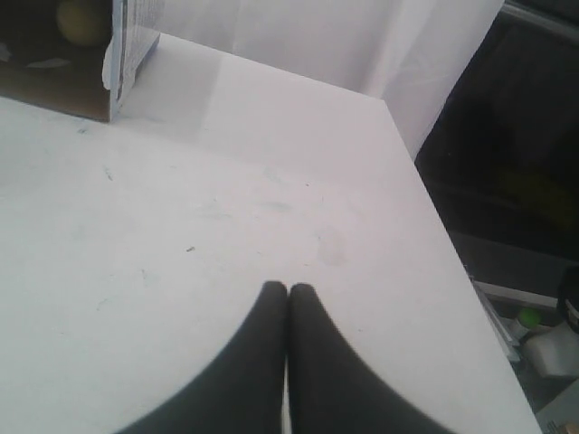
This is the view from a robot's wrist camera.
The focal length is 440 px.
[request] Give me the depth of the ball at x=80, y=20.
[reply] around 0.473 meters
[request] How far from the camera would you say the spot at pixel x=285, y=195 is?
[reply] around 0.436 meters
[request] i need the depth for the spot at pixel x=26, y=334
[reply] around 0.253 meters
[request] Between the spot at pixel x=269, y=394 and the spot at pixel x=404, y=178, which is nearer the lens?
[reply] the spot at pixel x=269, y=394
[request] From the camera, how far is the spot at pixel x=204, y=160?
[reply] around 0.439 meters
